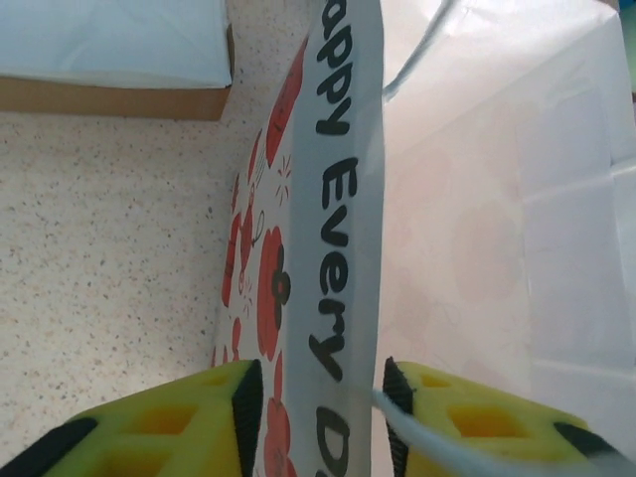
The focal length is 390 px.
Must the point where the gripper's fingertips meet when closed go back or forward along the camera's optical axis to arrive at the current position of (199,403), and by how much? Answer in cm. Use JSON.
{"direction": "back", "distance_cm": 2.5}

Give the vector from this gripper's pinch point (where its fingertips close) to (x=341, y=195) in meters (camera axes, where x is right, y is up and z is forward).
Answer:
(0.005, 0.046, 0.015)

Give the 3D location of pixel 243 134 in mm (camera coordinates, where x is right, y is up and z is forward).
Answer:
(-70, 97, 365)

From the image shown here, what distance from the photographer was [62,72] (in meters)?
0.26

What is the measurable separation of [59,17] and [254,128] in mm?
165

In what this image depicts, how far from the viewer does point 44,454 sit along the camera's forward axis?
54 mm

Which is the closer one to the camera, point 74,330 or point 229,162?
point 74,330

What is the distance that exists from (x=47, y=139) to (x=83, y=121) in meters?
0.03

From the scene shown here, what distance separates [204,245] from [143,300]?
0.215 ft

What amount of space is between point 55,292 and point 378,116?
0.961 ft

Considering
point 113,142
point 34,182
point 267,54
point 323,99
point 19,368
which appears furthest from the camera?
point 267,54

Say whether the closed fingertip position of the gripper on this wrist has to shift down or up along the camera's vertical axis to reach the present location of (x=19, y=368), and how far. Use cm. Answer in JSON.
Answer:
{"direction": "down", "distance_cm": 5.9}

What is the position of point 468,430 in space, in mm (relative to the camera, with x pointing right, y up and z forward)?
(27, -35, 69)

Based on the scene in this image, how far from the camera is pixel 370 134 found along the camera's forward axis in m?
0.10

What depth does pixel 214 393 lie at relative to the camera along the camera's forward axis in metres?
0.07

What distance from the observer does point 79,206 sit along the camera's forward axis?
0.30 meters

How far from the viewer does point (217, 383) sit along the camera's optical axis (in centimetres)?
7.6

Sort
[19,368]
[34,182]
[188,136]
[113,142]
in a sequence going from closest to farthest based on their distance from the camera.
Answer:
1. [19,368]
2. [34,182]
3. [113,142]
4. [188,136]

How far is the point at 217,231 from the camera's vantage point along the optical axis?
1.121ft

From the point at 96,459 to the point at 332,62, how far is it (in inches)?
4.55

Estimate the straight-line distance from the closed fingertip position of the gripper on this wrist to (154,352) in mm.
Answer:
258

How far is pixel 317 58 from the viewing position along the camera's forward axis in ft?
0.43

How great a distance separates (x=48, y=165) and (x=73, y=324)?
0.410ft

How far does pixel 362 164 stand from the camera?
10.2cm

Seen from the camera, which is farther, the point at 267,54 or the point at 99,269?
the point at 267,54

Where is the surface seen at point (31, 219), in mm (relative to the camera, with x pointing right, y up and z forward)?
(-217, 14, 289)
